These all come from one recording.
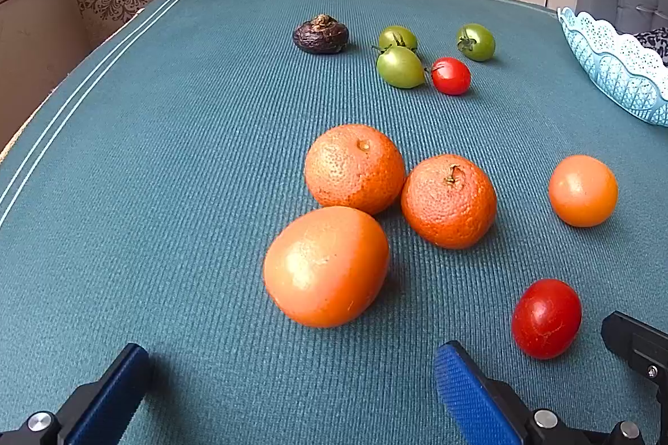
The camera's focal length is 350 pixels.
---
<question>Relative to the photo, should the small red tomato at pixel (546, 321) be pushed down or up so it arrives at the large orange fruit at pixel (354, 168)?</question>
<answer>up</answer>
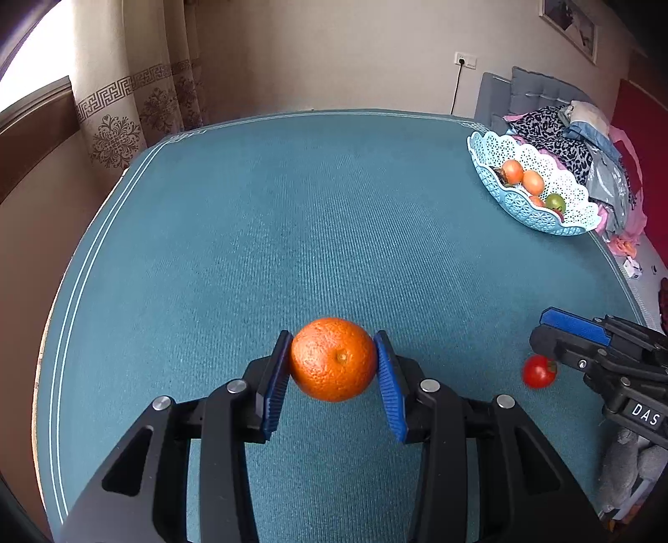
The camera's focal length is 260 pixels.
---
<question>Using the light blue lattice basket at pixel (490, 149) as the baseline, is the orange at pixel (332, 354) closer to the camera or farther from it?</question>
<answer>closer</answer>
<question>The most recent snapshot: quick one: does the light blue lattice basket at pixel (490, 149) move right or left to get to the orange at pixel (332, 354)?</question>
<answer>left</answer>
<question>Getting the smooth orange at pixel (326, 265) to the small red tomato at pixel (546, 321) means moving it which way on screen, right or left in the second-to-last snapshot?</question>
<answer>right</answer>
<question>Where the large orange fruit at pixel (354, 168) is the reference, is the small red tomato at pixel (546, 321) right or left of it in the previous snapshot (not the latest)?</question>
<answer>right</answer>
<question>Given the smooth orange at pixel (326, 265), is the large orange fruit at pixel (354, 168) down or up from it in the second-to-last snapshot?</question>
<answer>up</answer>
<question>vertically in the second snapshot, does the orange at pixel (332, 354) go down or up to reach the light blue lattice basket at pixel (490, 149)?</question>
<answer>up</answer>
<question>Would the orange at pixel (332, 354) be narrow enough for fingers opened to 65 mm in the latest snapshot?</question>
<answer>yep</answer>
